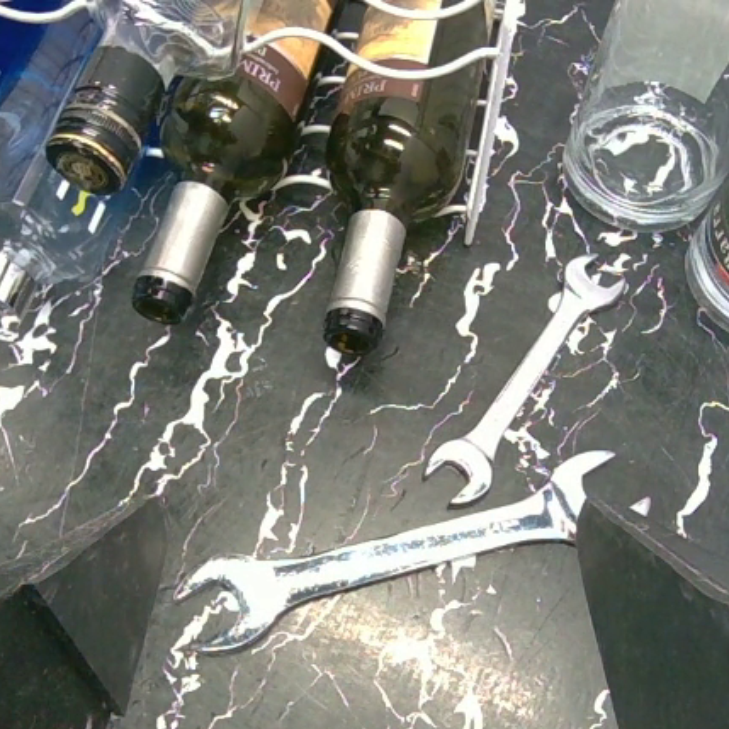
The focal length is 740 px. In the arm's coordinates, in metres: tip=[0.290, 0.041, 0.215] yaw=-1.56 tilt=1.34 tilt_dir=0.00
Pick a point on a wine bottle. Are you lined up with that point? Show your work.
Wine bottle: at (231, 123)
Spot straight below the gripper: (356, 658)
Offset right in the picture ~ -0.064 m
Offset up in the picture ~ 0.247 m
Picture right, in the arm's axes = (cos(yaw), sin(yaw)) = (cos(-1.56), sin(-1.56)) = (0.011, -1.000)
Picture up, in the arm's axes = (-sin(yaw), cos(yaw)) = (1.000, 0.011)
Move = offset right * picture right + offset up * picture up = -0.064 * (0.011, -1.000) + 0.247 * (1.000, 0.011) = (0.246, 0.067) m
Goal = tip + move = (0.290, 0.041) + (0.246, 0.067) = (0.536, 0.108) m
Length of the move = sqrt(0.246**2 + 0.067**2) = 0.255 m
Lined up (within 0.02 m)? 0.255 >= 0.02, so no
